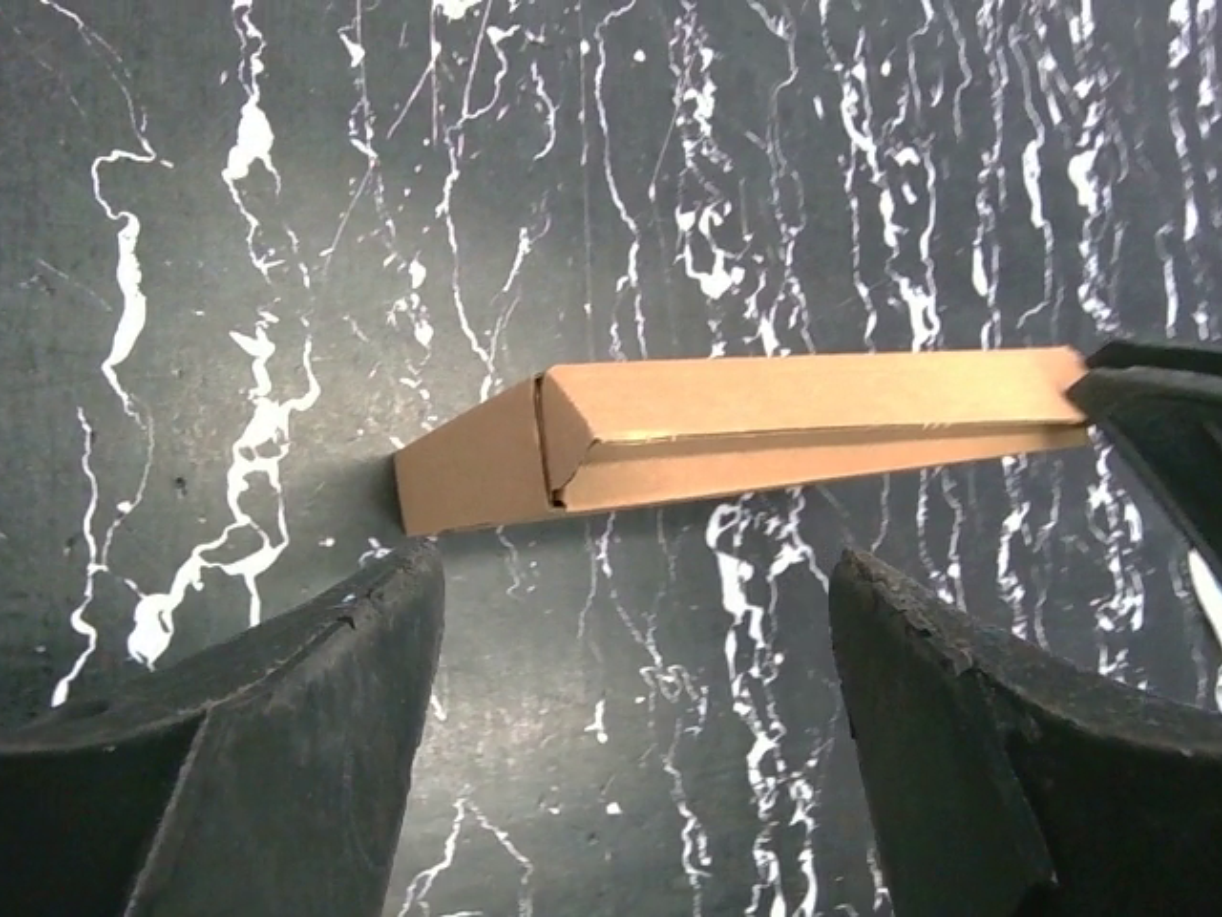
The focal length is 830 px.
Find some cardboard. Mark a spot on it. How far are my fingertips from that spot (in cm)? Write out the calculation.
Where the fingertips would meet: pixel (632, 565), depth ≈ 14.9 cm
Cardboard: pixel (652, 430), depth ≈ 17.2 cm
Forward = object depth - fingertip depth = 17.2 - 14.9 = 2.3 cm
Right of the fingertips ≈ 0.4 cm
Down from the fingertips ≈ -2.5 cm
Distance = √(forward² + right² + down²) = √(2.3² + 0.4² + (-2.5)²) = 3.4 cm
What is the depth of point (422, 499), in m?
0.268
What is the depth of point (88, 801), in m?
0.055
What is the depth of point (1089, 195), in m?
0.521
